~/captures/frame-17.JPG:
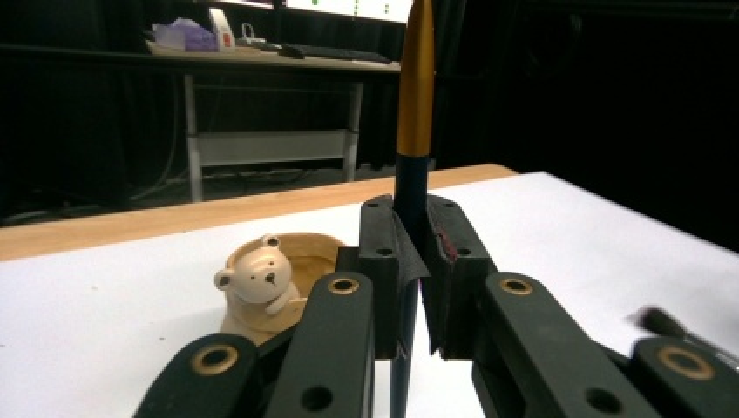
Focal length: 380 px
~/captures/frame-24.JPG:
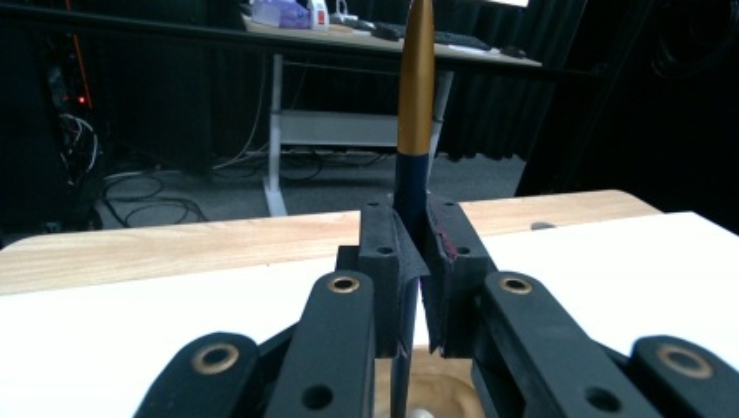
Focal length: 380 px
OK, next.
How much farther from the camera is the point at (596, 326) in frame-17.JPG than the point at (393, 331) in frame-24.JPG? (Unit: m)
0.24 m.
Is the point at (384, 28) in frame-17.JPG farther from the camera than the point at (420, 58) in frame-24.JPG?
Yep.
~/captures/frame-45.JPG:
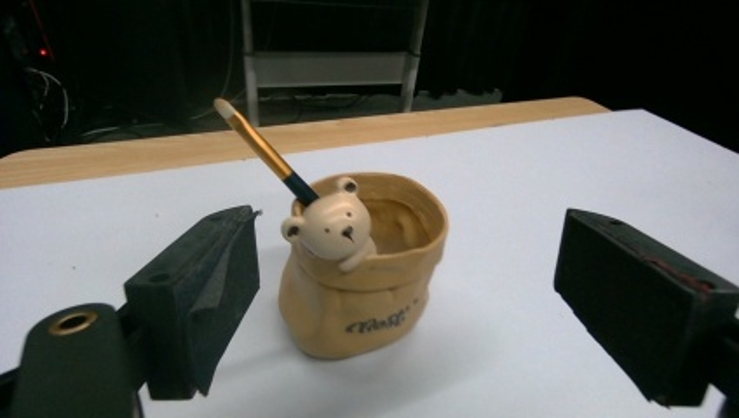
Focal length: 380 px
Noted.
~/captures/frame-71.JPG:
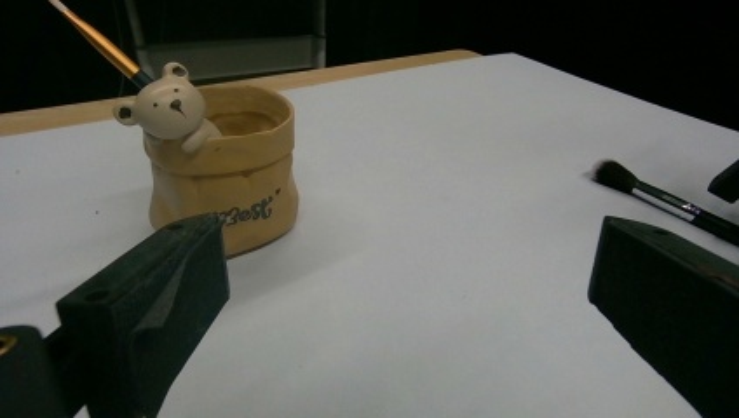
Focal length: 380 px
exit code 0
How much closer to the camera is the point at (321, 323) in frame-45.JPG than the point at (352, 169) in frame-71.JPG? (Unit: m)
0.13 m.
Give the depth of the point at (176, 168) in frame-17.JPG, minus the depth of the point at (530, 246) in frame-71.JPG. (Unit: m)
1.45 m.
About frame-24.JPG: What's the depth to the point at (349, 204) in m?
Roughly 1.78 m.
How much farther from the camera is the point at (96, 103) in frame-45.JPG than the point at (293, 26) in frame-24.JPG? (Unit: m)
0.53 m.
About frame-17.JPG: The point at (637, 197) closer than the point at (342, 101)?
Yep.
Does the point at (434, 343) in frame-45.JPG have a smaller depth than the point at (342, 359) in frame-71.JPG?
Nope.
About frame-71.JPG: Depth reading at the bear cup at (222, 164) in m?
Roughly 0.18 m.
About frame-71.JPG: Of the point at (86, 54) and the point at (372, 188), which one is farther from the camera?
The point at (86, 54).
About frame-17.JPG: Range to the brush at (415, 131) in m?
Roughly 0.09 m.
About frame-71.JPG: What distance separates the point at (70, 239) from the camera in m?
Roughly 0.22 m.
